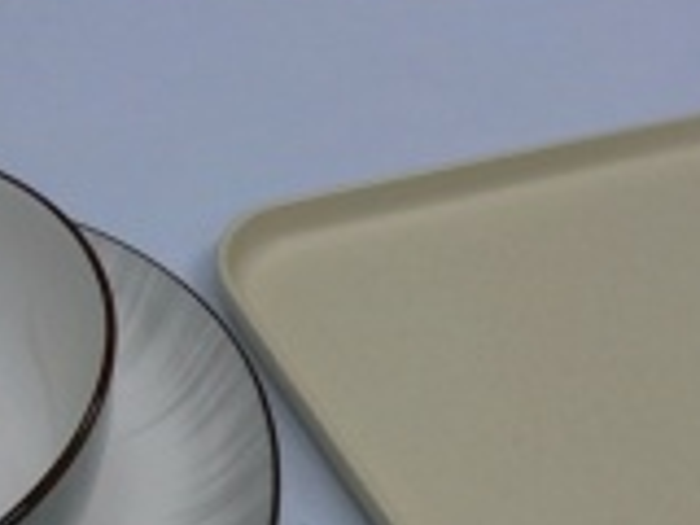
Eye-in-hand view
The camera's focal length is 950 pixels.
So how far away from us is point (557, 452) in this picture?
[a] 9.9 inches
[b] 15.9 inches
[a]
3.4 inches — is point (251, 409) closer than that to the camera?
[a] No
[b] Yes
[a]
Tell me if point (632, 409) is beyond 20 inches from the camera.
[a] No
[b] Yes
[a]
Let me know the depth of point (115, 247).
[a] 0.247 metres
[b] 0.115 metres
[a]
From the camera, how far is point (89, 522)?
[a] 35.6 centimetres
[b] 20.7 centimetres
[b]
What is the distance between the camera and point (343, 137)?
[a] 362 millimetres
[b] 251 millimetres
[a]
